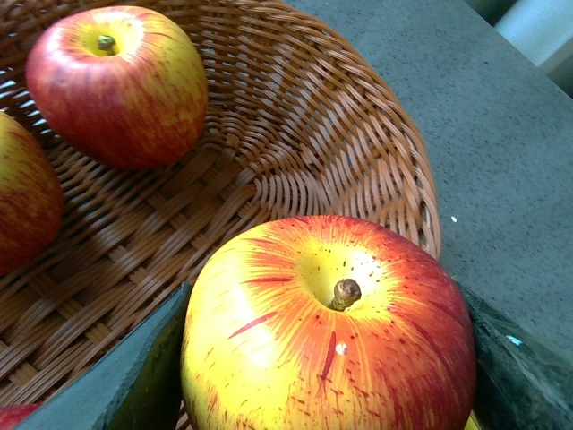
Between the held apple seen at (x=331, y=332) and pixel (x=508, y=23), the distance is 43.9 cm.
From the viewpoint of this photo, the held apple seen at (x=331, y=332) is 6.6 cm away.
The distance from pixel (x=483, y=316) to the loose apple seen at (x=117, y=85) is 14.2 cm.
